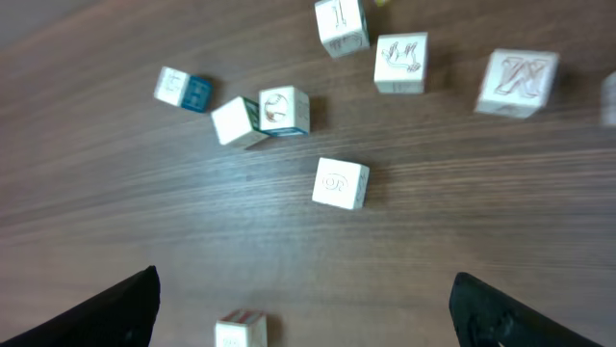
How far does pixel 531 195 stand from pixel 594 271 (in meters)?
0.052

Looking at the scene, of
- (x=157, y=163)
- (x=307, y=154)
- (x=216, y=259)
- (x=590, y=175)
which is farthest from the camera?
(x=157, y=163)

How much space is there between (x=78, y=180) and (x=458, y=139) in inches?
15.73

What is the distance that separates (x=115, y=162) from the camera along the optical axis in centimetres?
33.9

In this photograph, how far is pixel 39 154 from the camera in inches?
15.52

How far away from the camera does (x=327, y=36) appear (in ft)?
0.715

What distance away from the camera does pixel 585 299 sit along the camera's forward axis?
7.05 inches

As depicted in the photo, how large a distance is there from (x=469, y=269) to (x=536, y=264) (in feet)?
0.123

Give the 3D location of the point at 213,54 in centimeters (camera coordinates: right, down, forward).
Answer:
(-8.6, -11.2, 29.4)

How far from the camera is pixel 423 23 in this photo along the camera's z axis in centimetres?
22.2

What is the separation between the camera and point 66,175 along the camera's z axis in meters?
0.370

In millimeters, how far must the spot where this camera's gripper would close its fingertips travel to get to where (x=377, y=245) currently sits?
143

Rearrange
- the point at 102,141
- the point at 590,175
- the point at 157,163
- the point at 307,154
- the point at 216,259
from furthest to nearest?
the point at 102,141 → the point at 157,163 → the point at 216,259 → the point at 307,154 → the point at 590,175

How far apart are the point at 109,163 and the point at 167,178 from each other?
9.0 centimetres

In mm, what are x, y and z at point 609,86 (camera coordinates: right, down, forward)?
(173, -49, 176)

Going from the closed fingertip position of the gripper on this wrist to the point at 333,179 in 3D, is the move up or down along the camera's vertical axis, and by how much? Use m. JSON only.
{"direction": "up", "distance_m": 0.030}

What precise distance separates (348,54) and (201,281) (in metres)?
0.235

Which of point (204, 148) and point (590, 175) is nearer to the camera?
point (590, 175)

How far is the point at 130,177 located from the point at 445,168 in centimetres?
30.3

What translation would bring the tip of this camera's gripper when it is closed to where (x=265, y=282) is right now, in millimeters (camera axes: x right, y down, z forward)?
(-33, 57, 166)

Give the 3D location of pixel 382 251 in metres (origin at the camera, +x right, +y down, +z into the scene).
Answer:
(0.056, 0.056, 0.225)

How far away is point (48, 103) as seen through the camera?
393mm

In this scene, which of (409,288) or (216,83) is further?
(216,83)

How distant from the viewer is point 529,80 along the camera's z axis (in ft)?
0.558

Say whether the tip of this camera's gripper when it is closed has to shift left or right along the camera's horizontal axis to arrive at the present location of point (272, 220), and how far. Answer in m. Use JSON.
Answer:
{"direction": "left", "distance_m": 0.026}

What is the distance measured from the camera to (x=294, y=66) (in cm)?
26.0

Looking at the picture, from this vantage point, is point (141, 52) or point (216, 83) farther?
point (141, 52)
